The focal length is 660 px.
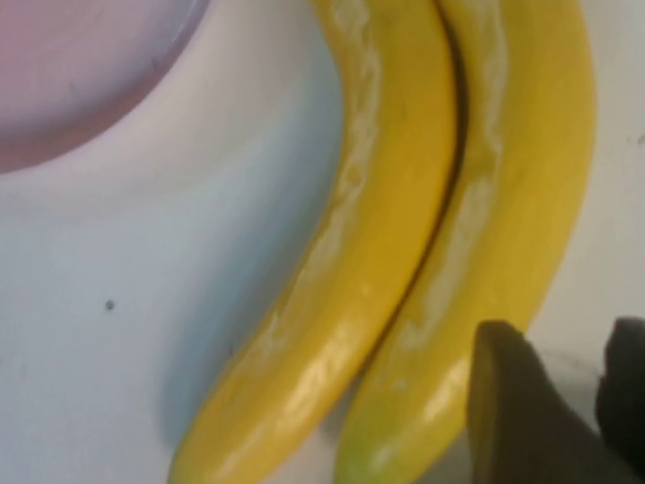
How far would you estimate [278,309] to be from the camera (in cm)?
20.5

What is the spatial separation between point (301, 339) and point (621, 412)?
0.098 m

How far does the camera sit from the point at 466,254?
7.47 inches

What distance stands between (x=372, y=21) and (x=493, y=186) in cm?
5.8

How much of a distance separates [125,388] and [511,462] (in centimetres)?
18.7

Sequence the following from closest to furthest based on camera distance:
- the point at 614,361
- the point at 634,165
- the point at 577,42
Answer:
the point at 614,361 → the point at 577,42 → the point at 634,165

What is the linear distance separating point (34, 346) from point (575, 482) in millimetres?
211

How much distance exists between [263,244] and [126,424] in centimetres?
8.0

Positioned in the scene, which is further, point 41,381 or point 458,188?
point 41,381

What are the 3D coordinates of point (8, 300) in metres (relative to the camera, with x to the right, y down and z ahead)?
(-0.112, 0.021, 0.237)

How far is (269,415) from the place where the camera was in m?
0.201

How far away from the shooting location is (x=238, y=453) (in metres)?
0.205

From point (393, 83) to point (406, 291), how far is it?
0.061m

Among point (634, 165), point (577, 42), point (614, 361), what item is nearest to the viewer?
point (614, 361)

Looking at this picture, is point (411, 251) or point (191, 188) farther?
point (191, 188)

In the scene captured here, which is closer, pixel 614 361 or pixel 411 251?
pixel 614 361

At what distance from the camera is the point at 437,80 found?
0.192 meters

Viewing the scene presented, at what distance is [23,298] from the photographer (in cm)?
23.6

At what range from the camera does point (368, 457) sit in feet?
0.646

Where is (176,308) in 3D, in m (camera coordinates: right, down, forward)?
(-0.051, 0.023, 0.233)

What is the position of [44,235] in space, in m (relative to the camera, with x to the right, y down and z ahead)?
(-0.098, -0.002, 0.235)

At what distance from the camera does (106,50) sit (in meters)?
0.227

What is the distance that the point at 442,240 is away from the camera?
0.195 m
